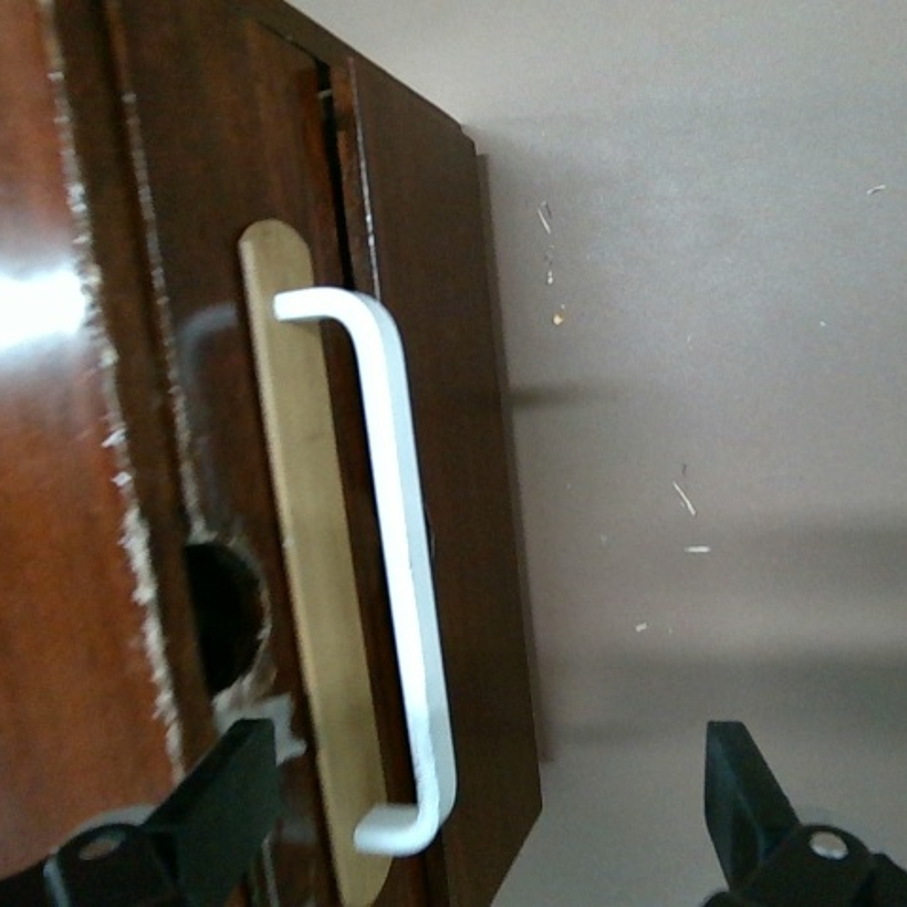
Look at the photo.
gripper-frame offset to the white handle - left 0.031 meters; down 0.048 meters; forward 0.042 meters
